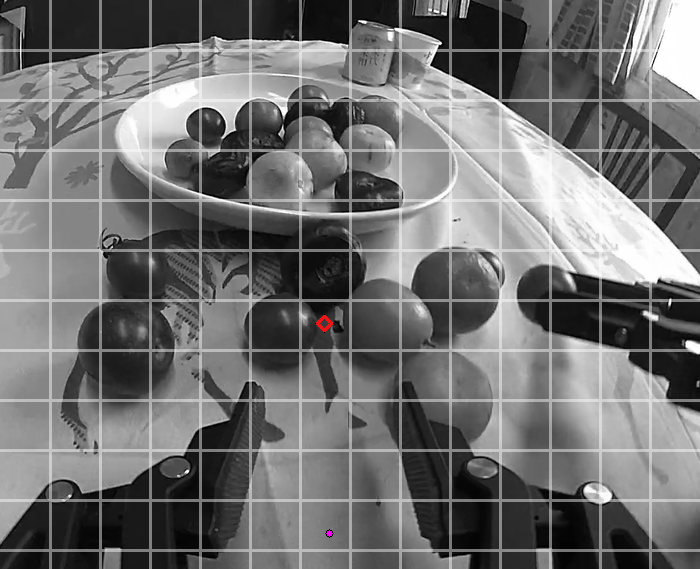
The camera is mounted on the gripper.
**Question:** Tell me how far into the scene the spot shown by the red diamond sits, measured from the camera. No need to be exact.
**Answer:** 8 inches

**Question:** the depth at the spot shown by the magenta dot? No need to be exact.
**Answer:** 5 inches

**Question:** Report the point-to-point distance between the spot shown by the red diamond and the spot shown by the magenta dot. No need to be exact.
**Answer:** 4 inches

